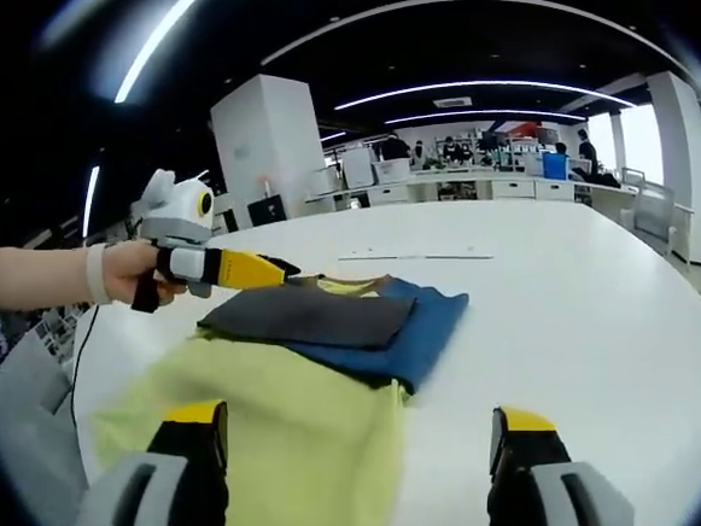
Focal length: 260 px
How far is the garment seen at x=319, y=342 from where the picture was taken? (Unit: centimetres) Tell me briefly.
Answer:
The camera is separated from the garment seen at x=319, y=342 by 25.4 centimetres.
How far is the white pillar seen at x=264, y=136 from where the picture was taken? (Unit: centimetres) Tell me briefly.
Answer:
The camera is separated from the white pillar seen at x=264, y=136 by 258.4 centimetres.
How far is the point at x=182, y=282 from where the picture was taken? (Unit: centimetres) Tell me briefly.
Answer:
The camera is separated from the point at x=182, y=282 by 20.3 centimetres.
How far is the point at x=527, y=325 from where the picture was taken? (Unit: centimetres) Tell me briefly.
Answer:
The camera is separated from the point at x=527, y=325 by 20.7 centimetres.
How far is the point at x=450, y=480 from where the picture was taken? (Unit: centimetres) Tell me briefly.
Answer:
The camera is separated from the point at x=450, y=480 by 9.8 centimetres.
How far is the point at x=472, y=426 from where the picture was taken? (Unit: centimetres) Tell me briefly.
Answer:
The camera is separated from the point at x=472, y=426 by 13.0 centimetres.
